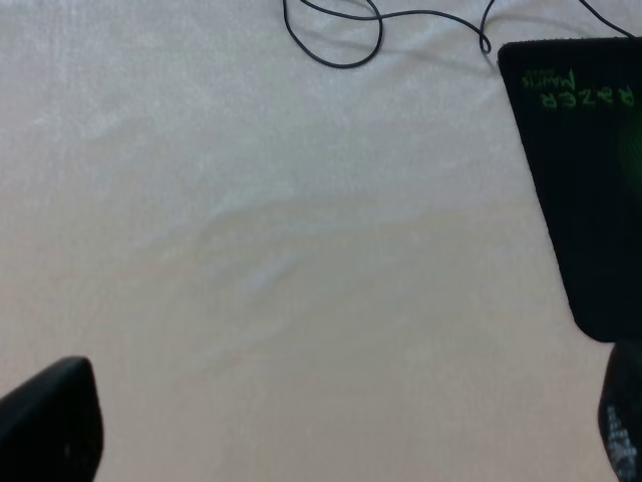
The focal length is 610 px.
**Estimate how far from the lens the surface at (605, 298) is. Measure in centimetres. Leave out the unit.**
37.4

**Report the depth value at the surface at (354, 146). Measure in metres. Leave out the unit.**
0.426

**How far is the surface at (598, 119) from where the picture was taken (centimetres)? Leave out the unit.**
44.4

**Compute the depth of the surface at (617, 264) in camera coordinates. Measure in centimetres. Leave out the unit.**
38.5

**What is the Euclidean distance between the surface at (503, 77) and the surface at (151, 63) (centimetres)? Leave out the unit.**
26.3

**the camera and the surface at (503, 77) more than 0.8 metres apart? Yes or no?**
No.

